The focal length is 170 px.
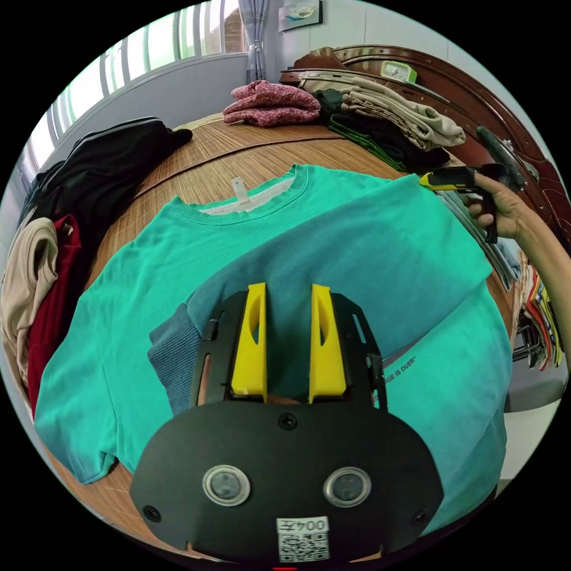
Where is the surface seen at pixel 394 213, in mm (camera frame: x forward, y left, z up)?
(210, -163, 115)

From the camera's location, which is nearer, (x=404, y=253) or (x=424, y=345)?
(x=424, y=345)

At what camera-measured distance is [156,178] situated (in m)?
0.293

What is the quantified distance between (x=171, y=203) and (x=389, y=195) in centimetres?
35.2

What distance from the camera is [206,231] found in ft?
0.672

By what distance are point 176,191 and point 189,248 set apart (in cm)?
18.3

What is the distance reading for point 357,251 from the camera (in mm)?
180

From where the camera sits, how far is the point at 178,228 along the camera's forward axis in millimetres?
205

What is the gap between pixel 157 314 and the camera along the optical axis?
15.8 cm

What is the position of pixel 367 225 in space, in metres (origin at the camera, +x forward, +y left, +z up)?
(0.195, -0.105, 0.083)

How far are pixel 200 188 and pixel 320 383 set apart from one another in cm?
35.0

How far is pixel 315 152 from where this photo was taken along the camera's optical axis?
0.328 metres

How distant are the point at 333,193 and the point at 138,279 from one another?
12.50 inches

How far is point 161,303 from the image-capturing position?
0.164 metres

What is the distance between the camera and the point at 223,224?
0.686 ft

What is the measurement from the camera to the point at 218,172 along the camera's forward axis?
0.281 metres

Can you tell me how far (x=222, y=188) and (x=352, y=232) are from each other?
9.24 inches

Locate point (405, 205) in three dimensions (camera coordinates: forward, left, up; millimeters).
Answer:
(216, -196, 139)

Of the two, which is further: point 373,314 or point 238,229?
point 238,229

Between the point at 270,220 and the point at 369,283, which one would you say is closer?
the point at 369,283

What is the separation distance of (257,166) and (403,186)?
11.07 inches
